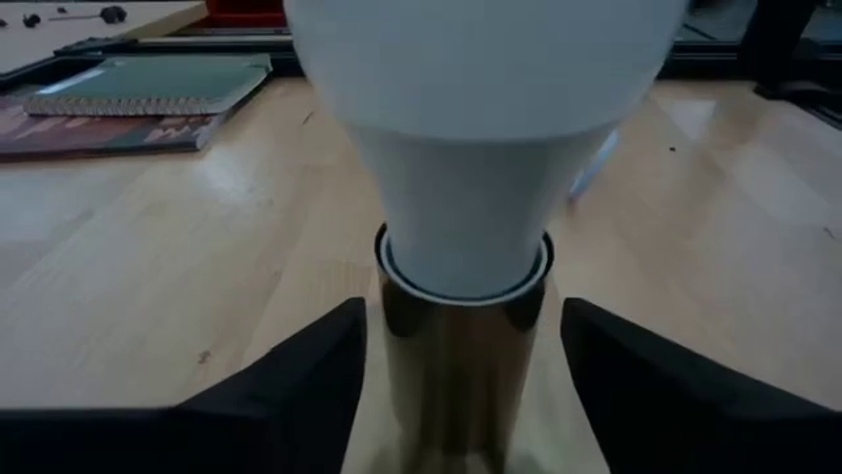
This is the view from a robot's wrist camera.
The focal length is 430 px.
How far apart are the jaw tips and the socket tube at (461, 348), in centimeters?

1.5 cm

